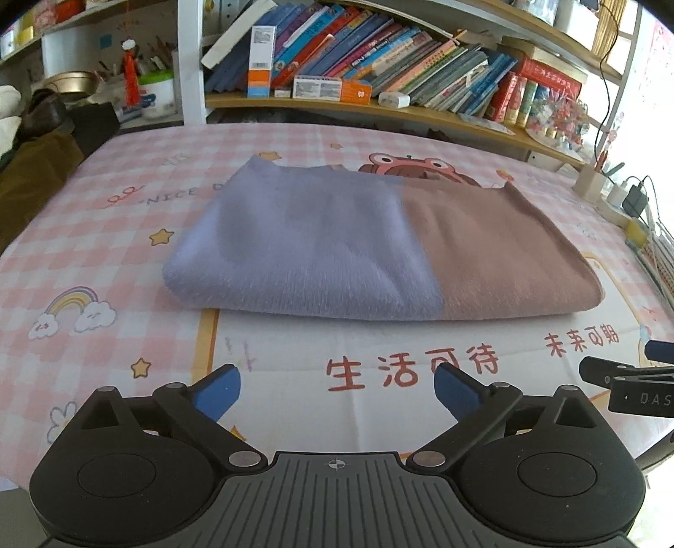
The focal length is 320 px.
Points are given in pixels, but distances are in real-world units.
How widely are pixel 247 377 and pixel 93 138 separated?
1.836 feet

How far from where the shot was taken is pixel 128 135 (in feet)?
1.483

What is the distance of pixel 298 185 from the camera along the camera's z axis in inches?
11.81

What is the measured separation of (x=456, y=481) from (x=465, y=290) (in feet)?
0.624

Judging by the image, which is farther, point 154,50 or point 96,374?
point 154,50

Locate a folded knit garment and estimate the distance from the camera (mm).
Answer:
[371, 248], 240 mm

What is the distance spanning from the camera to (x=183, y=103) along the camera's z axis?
0.445m

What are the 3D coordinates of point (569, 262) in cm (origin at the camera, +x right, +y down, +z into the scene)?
(24.4, -3.0, 26.7)

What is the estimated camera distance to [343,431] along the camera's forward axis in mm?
174

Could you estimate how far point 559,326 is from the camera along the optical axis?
250 millimetres

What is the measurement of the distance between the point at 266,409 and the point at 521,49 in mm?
827

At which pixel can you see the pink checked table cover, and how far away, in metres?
(105, 253), 0.246 metres

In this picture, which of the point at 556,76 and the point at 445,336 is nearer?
the point at 445,336

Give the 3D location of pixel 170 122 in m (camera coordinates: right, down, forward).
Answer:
(-0.346, -0.347, 0.514)

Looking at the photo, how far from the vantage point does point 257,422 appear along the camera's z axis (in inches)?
6.74

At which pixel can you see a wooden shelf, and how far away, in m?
(379, 109), 0.514 m

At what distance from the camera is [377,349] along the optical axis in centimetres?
21.6

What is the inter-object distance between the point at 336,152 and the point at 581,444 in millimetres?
450

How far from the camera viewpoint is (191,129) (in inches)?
18.21

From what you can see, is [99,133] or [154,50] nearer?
[99,133]
